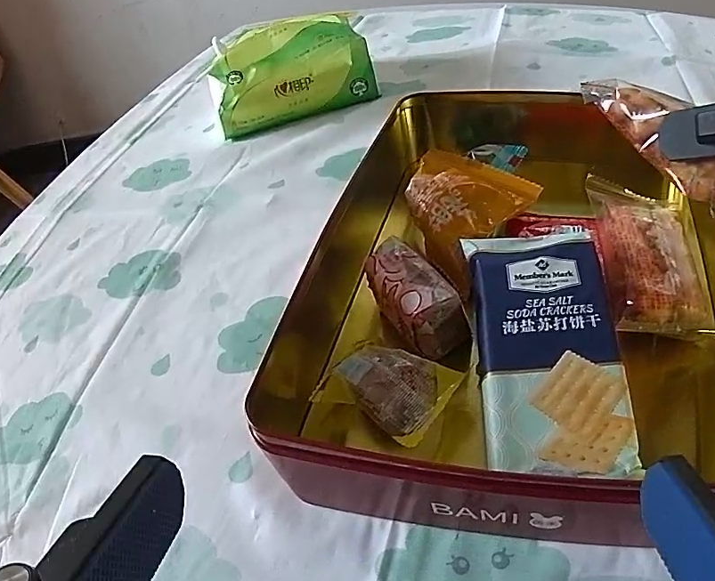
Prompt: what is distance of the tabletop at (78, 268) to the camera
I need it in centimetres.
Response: 36.2 cm

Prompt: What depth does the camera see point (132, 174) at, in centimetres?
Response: 44.7 cm

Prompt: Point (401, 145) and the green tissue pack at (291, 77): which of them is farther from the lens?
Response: The green tissue pack at (291, 77)

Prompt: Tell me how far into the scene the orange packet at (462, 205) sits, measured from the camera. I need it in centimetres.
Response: 26.0 cm

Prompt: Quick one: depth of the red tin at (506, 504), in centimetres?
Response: 15.3 cm

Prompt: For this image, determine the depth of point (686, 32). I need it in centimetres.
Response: 46.8 cm

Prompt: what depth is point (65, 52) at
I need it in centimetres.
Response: 167.0 cm

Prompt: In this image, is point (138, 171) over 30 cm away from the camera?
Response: Yes

